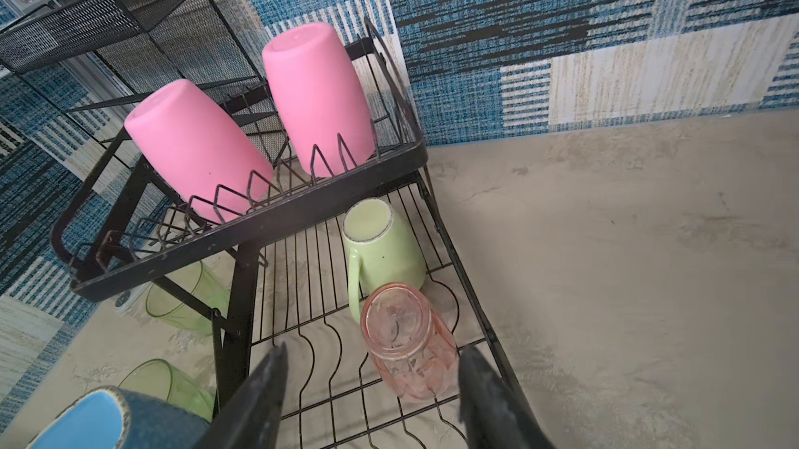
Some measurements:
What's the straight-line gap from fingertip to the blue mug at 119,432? It's 15.5 centimetres.
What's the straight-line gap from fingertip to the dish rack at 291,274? It's 41.8 centimetres.
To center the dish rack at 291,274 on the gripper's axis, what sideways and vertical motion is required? You'd move 12.8 centimetres to the left and 24.0 centimetres down.
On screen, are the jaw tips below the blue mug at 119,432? No.
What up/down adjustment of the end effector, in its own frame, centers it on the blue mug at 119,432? In the gripper's frame, the vertical correction needed to align with the blue mug at 119,432 is 8.4 centimetres down.
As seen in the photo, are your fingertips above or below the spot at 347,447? The fingertips appear above the spot at 347,447 in the photo.
